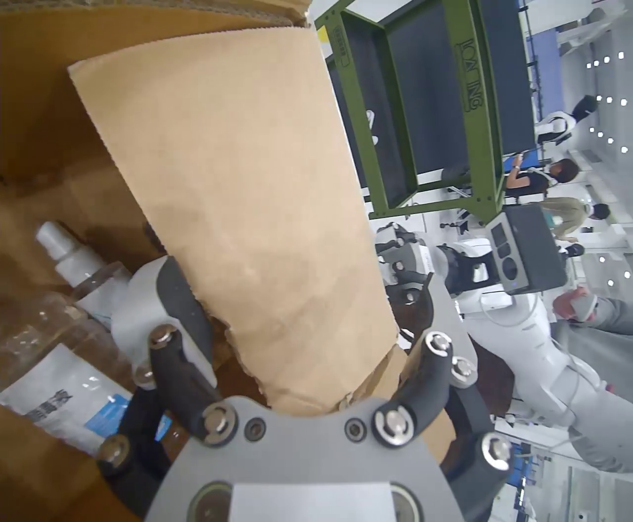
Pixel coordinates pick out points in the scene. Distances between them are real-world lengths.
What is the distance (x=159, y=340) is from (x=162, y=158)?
0.070 m

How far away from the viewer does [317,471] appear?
0.051 metres

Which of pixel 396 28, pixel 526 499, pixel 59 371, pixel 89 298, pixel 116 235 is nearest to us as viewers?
pixel 59 371

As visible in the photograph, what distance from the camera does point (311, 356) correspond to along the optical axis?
0.482ft

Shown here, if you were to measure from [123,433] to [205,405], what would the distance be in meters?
0.030

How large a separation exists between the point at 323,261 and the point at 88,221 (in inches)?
7.32

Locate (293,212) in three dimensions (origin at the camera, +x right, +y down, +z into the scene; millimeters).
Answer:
(-8, -27, 128)

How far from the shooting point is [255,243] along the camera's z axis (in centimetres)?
11.8

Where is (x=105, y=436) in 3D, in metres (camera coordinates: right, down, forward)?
(-0.124, 0.106, 0.133)

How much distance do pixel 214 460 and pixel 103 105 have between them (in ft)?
0.402

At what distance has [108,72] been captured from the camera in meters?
0.081

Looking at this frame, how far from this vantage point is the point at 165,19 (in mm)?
78

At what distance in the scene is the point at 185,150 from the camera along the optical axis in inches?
3.78

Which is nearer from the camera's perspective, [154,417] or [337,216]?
[154,417]

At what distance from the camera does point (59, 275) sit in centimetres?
16.2

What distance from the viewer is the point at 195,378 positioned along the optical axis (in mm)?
71

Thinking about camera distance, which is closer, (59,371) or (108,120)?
(108,120)

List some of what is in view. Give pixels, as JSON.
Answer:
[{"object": "clear spray bottle", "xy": [64, 345]}]
